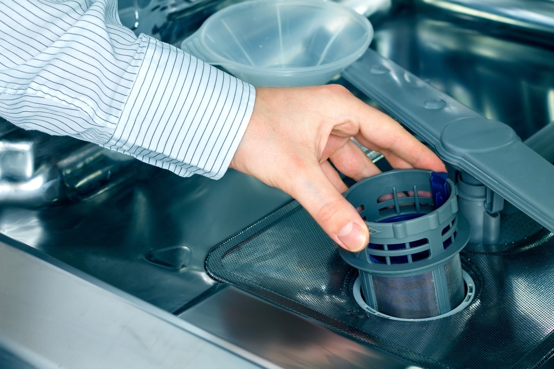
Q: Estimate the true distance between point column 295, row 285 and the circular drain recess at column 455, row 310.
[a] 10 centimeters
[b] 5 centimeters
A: [a]
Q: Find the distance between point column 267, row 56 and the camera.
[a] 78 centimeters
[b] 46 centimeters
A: [a]
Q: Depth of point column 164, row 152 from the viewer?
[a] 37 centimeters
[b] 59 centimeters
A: [b]
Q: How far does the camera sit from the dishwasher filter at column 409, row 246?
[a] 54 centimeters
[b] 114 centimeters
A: [a]
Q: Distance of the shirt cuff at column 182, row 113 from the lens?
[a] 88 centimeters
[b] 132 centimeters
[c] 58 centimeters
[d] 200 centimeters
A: [c]
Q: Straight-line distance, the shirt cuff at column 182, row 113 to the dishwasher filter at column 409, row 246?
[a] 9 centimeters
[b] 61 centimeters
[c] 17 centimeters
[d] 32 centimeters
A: [c]
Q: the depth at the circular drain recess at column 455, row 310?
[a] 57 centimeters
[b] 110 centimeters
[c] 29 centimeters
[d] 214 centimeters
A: [a]
